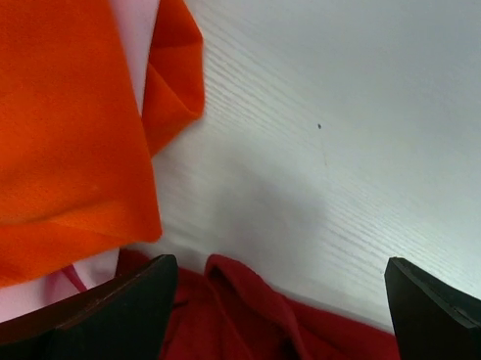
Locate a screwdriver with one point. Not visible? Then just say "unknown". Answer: unknown
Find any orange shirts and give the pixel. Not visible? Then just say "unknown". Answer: (53,127)
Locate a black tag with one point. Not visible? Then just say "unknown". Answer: unknown
